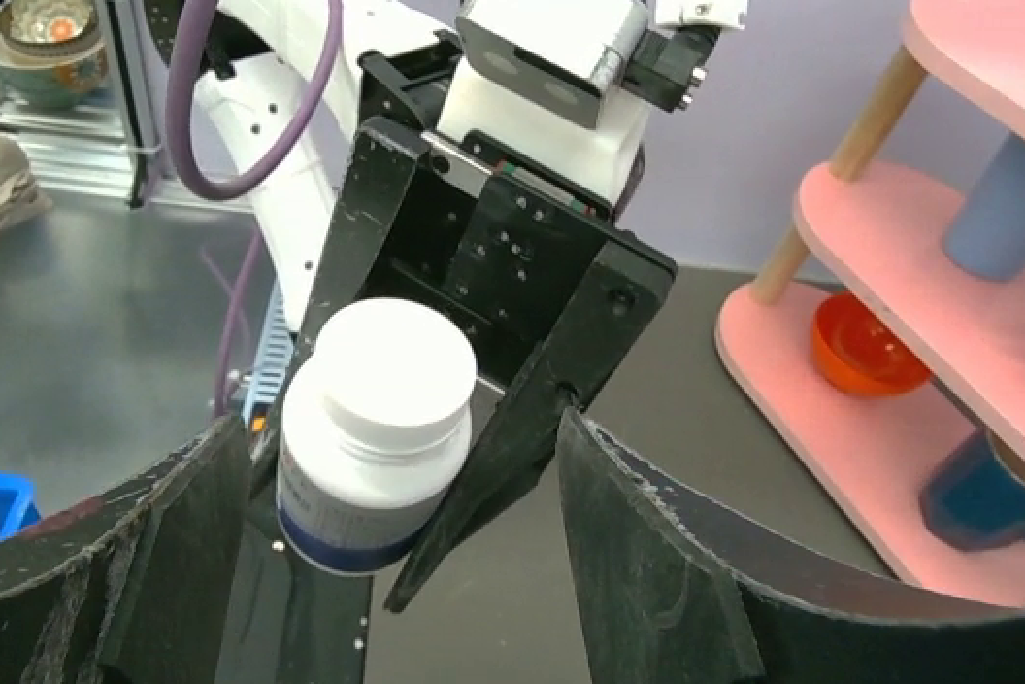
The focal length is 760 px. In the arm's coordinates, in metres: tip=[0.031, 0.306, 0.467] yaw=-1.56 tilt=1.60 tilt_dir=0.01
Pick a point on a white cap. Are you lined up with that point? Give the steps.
White cap: at (396, 366)
Spot straight below the gripper: below the image
Error right in the image: about -0.001 m
Error up in the image: about 0.028 m
Image right, in the arm's axes = (cos(yaw), sin(yaw)) = (cos(-1.56), sin(-1.56)) = (0.011, -1.000)
Image up, in the arm's axes = (-sin(yaw), cos(yaw)) = (1.000, 0.011)
Move = error right * image right + error up * image up = -0.001 * (0.011, -1.000) + 0.028 * (1.000, 0.011) = (0.028, 0.001) m
Goal = tip + move = (0.031, 0.306) + (0.028, 0.001) = (0.059, 0.307) m
Distance to move = sqrt(0.028^2 + 0.001^2) = 0.028 m
Lined up (within 0.02 m)? 0.028 >= 0.02, so no
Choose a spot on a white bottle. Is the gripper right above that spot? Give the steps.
White bottle: at (375, 409)
Spot straight below the gripper: below the image
Error right in the image: about -0.005 m
Error up in the image: about 0.015 m
Image right, in the arm's axes = (cos(yaw), sin(yaw)) = (cos(-1.56), sin(-1.56)) = (0.011, -1.000)
Image up, in the arm's axes = (-sin(yaw), cos(yaw)) = (1.000, 0.011)
Move = error right * image right + error up * image up = -0.005 * (0.011, -1.000) + 0.015 * (1.000, 0.011) = (0.015, 0.005) m
Goal = tip + move = (0.031, 0.306) + (0.015, 0.005) = (0.046, 0.311) m
Distance to move = sqrt(0.015^2 + 0.005^2) = 0.016 m
Lined up (within 0.02 m)? 0.016 < 0.02, so yes
